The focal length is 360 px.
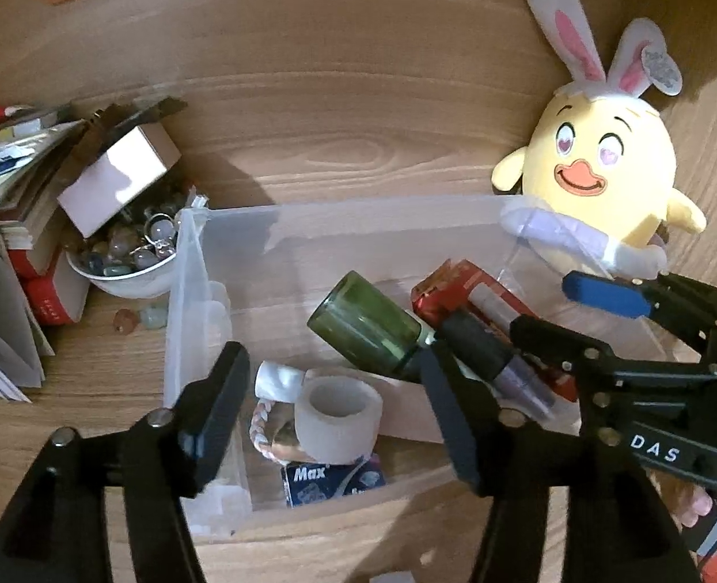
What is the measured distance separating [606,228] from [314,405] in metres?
0.247

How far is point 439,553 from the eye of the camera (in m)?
0.146

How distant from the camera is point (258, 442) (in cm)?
16.6

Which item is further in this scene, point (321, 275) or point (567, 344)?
point (321, 275)

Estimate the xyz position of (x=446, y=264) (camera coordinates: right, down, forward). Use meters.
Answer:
(0.066, -0.019, 0.257)

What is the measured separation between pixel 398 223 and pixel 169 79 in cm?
19.3

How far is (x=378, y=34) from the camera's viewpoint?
212 millimetres

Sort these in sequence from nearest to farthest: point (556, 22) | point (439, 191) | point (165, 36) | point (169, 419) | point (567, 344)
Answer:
point (169, 419), point (567, 344), point (165, 36), point (556, 22), point (439, 191)

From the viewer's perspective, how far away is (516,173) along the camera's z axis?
1.043 ft

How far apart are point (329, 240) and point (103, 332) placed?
0.576ft

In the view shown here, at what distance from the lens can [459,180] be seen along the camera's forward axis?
341mm

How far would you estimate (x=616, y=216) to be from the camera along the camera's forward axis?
0.220 meters

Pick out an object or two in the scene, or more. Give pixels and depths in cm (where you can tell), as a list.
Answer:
- clear plastic bin (234, 231)
- green glass bottle (366, 327)
- white tape roll (337, 419): 14.2 cm
- small white box (118, 180): 16.3 cm

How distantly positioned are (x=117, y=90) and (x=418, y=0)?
0.769 feet

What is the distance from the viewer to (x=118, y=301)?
22.1 centimetres

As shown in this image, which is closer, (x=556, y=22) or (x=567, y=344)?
(x=567, y=344)

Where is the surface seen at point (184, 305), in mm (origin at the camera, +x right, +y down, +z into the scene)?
(-76, 7, 142)

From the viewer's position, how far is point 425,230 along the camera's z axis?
0.785 ft
